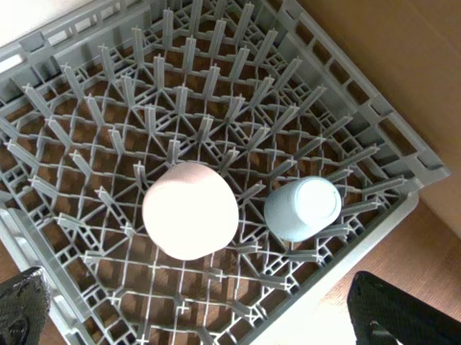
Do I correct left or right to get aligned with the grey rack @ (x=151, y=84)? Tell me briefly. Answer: Left, that's it.
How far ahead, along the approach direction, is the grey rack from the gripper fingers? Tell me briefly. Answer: Close to 432 millimetres.
